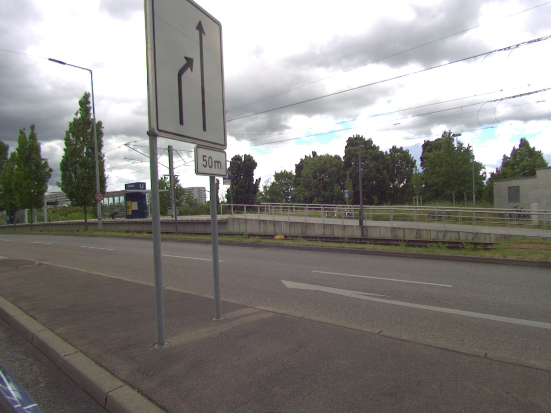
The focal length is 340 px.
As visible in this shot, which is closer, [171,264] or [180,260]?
[171,264]

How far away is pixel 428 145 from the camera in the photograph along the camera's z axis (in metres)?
43.6

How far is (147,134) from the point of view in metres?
3.31

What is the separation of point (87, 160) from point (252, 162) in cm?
3380

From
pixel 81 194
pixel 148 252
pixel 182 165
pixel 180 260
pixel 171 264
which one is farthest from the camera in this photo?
pixel 182 165

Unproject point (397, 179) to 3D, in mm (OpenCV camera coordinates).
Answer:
(17213, -3684, 48408)

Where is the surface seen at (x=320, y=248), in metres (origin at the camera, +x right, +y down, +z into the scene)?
(1.54, 1.40, 11.76)

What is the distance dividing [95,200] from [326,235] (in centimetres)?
1792

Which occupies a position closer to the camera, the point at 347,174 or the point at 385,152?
the point at 347,174

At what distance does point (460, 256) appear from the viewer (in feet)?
30.2

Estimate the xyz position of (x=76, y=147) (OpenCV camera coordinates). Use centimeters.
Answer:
(-1476, -423, 2553)

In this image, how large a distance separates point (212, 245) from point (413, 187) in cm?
3369

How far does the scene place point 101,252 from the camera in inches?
513

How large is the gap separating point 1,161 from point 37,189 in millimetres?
11443

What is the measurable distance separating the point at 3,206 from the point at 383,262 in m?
40.0

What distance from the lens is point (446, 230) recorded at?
15633 mm

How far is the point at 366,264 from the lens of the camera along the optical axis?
29.1 feet

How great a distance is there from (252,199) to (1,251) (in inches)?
1722

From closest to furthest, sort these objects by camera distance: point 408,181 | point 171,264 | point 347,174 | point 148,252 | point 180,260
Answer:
1. point 171,264
2. point 180,260
3. point 148,252
4. point 347,174
5. point 408,181

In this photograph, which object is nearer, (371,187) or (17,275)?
(17,275)

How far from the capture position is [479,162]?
2849 centimetres

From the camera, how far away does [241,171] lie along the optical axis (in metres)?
57.7

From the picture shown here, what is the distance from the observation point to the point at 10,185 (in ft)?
115
